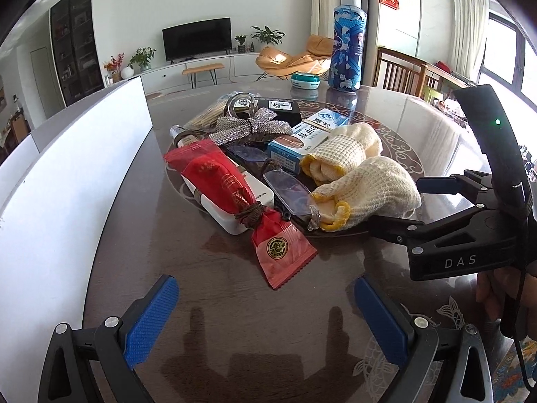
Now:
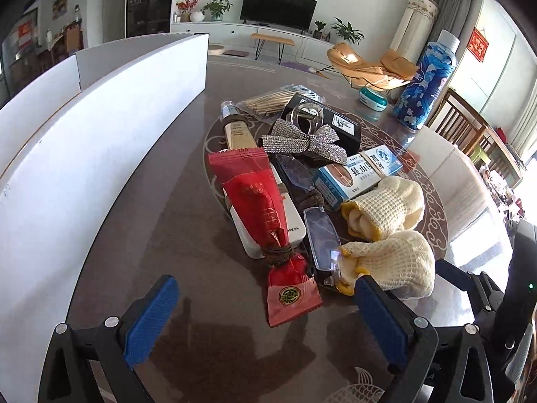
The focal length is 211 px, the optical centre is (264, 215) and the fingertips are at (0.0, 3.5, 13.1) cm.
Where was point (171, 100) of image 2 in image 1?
[125, 140]
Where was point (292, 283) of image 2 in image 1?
[273, 234]
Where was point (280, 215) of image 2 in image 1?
[240, 180]
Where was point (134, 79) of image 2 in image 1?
[88, 127]
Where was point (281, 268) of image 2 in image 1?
[259, 225]
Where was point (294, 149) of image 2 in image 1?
[239, 135]
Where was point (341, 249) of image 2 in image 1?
[311, 195]
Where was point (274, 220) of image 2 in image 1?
[234, 183]
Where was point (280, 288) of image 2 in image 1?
[264, 243]
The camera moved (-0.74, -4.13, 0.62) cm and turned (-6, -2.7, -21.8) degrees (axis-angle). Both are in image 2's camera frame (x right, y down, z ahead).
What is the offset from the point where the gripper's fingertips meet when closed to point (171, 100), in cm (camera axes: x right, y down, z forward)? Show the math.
Match in image 1: (125, 140)
Lens distortion: too large to triangulate
Depth ≈ 20.4 cm
Right of the camera ≈ -11.0 cm
Down from the camera ≈ -13.6 cm
From the fingertips = (right, down, depth) - fingertips = (-11.0, -13.6, 20.4) - (0.0, 3.5, 13.1) = (-11.0, -17.1, 7.3) cm
Between the fingers? no
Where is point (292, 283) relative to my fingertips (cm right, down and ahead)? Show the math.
Match in image 1: (273, 234)
Lens distortion: small
Corrected for the turn = (273, 234) rotated by (6, 2.7, 21.8) degrees = (279, 216)
Disparity in y = 216 - 283 = -67 px
Pixels from centre = 216 - 215 = 1 px
Depth = (focal length × move down - pixels from centre × move ahead) / disparity = (211 × (-4.13) - 1 × 0.62) / (-67) = (-871.43 - 0.62) / (-67) = -872.05 / (-67) = 13.0 cm
Right of the camera = (x - centre x) × depth / focal length = (292 - 264) × 13.0 / 211 = 1.7 cm
Down from the camera = (y - centre y) × depth / focal length = (283 - 215) × 13.0 / 211 = 4.2 cm
From the fingertips = (right, down, depth) - fingertips = (1.7, 4.2, 13.0) - (0.0, 3.5, 13.1) = (1.7, 0.7, -0.1) cm
Between the fingers? yes
